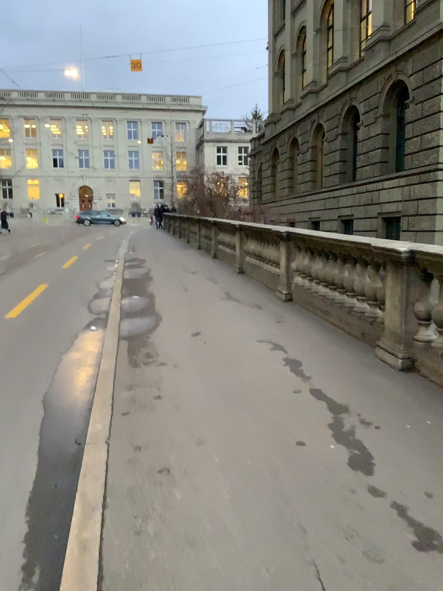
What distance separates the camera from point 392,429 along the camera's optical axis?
10.5 ft

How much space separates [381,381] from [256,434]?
1340 millimetres

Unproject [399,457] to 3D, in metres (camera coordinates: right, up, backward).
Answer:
(1.04, -0.98, -2.86)

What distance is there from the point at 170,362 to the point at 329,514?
2.57 metres

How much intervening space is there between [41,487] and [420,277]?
10.4ft

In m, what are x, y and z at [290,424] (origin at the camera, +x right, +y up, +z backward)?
(0.48, -0.92, -3.36)

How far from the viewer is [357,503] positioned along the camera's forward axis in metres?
2.46

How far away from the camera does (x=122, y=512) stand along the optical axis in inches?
96.7

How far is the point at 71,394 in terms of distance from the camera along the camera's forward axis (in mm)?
4215

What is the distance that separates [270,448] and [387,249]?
2.25 metres

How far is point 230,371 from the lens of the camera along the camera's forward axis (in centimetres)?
442

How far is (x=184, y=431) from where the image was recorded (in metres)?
3.31

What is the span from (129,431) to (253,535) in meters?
1.32

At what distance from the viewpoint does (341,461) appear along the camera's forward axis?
2844mm

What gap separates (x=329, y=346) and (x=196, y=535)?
303cm

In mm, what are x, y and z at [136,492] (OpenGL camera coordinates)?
(-451, -1082, -2629)

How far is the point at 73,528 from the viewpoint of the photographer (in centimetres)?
235

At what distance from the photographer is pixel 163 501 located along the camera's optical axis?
8.34 feet
